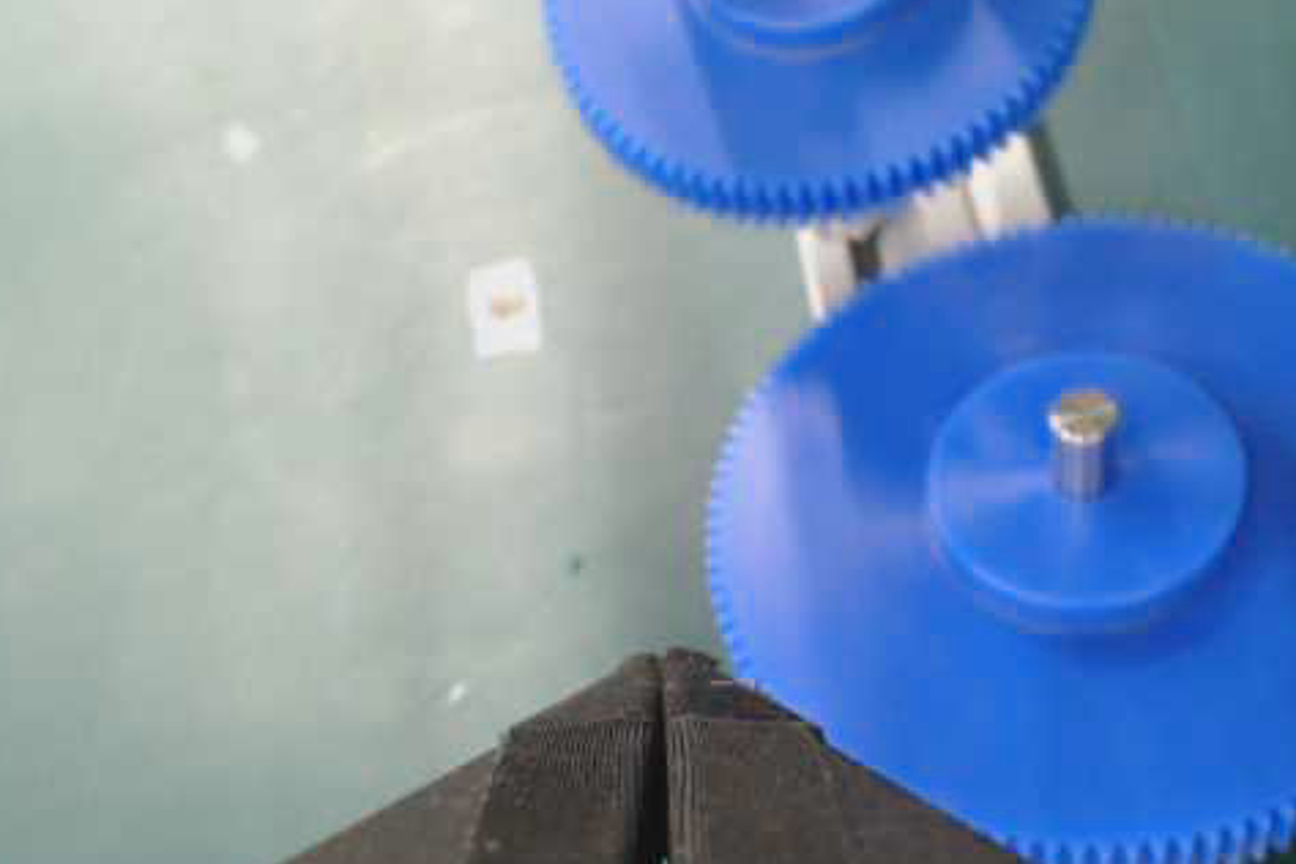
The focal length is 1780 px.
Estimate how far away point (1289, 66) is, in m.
0.45
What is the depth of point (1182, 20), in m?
0.46
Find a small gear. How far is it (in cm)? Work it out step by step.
Position in the image: (824, 135)
Endpoints: (575, 101), (1045, 101)
Span in pixels = 1045 − 575 = 470 px
Actual span ≈ 8.1 cm
Distance from the camera = focal length × actual span ÷ span in pixels = 1780 × 8.1 ÷ 470 = 30.7 cm
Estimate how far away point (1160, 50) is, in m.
0.46
